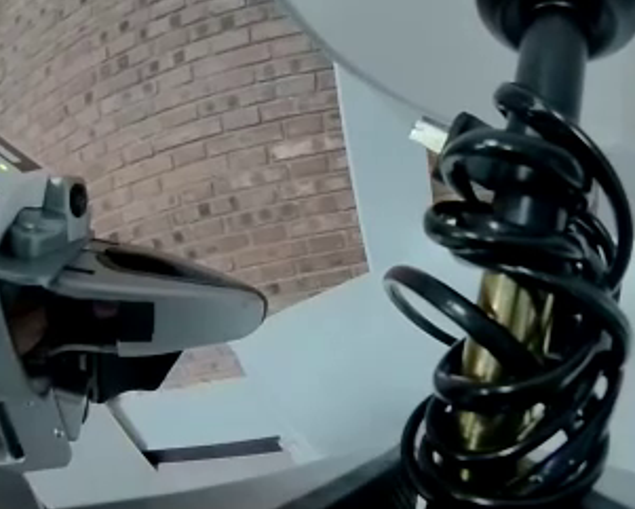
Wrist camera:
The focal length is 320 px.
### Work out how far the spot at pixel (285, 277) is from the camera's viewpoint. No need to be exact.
109 cm, roughly.

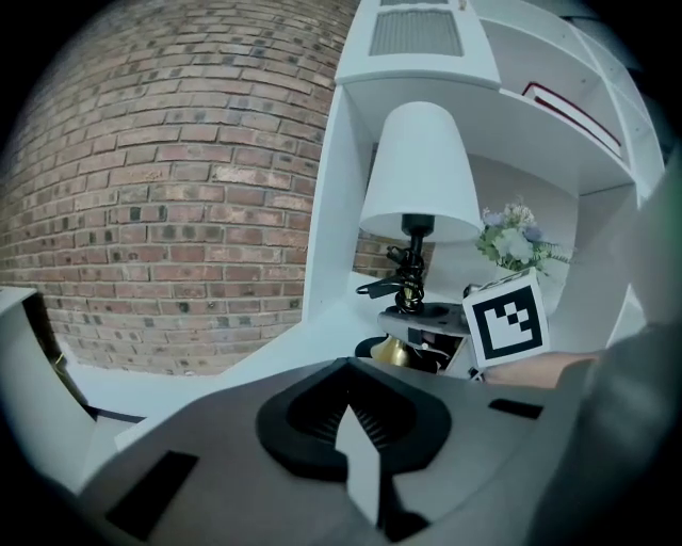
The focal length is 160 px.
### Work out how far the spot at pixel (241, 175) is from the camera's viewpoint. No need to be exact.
37 cm, roughly.

